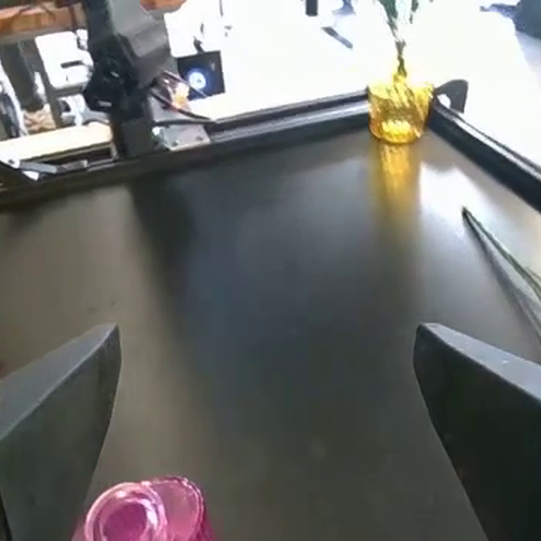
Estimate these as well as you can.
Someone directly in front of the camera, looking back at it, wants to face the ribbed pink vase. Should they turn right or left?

right

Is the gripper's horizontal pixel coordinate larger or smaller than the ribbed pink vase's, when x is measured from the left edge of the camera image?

larger

